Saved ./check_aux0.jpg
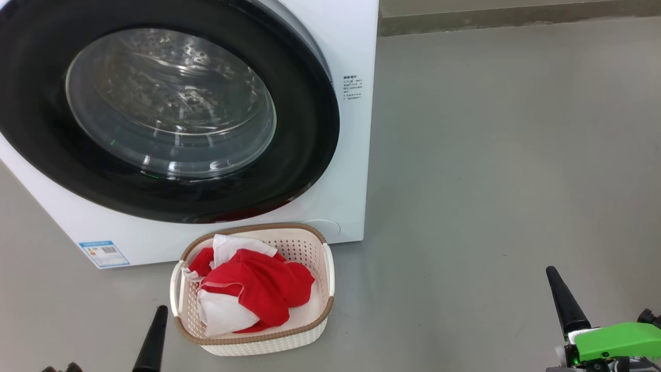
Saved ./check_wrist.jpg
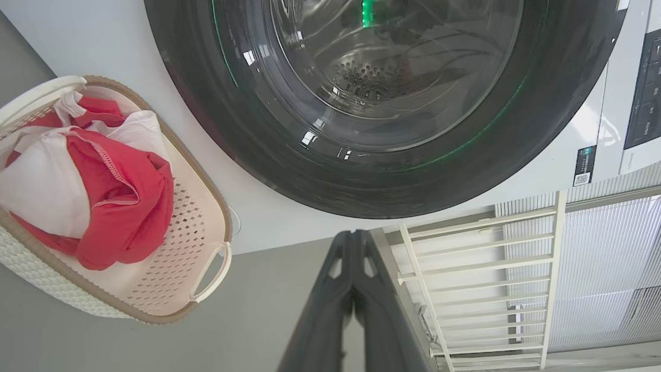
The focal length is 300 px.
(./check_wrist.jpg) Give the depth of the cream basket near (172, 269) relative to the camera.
approx. 0.501 m
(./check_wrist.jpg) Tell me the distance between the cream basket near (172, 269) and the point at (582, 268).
approx. 2.215 m
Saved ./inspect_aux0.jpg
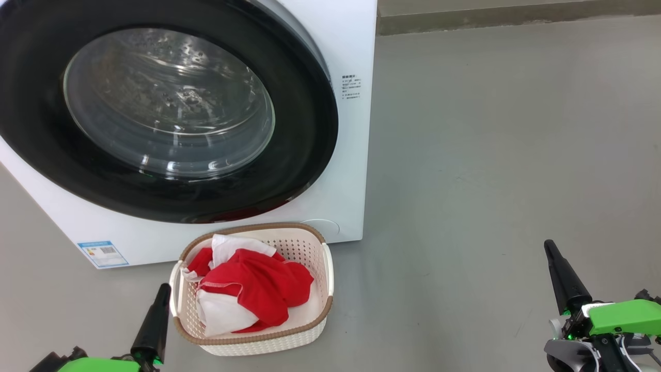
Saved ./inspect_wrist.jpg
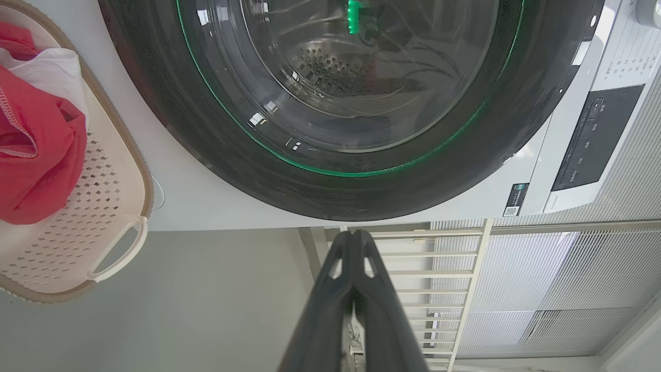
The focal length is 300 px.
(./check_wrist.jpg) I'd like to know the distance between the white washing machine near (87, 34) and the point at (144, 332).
approx. 0.468 m
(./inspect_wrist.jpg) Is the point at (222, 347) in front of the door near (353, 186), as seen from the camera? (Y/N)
N
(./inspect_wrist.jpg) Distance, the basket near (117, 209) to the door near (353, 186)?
approx. 0.367 m
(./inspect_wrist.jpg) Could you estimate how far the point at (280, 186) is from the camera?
approx. 0.435 m
